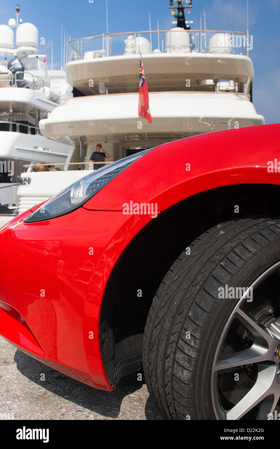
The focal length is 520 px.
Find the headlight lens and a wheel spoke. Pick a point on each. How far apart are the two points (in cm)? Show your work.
Headlight lens: pixel (81, 190), depth ≈ 170.4 cm
Wheel spoke: pixel (242, 357), depth ≈ 164.5 cm
Gap across the image ≈ 74.9 cm
Depth gap = 170.4 − 164.5 = 5.9 cm
Distance = √(gap across the image² + depth gap²) = √(74.9² + 5.9²) = 75.1 cm
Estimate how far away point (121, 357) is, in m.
1.707
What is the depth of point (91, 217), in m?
1.668
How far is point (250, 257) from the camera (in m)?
1.633
